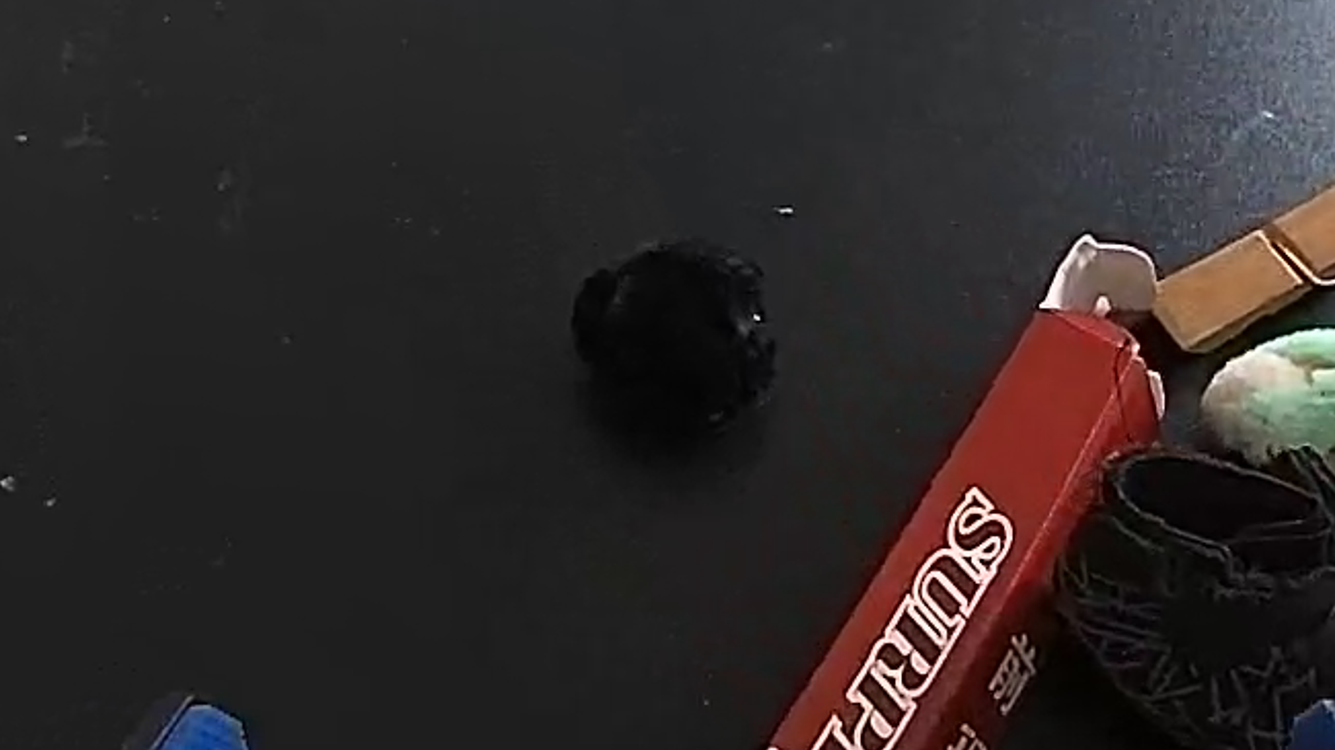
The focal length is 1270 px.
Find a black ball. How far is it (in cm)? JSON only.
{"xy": [678, 319], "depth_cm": 16.4}
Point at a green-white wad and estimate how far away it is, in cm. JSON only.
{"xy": [1331, 391], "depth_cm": 16.3}
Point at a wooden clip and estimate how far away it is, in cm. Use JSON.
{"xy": [1301, 247], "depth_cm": 18.7}
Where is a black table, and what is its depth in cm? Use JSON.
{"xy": [140, 42], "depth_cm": 21.6}
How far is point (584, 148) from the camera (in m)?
0.203
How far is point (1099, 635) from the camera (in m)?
0.144
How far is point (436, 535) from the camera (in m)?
0.166
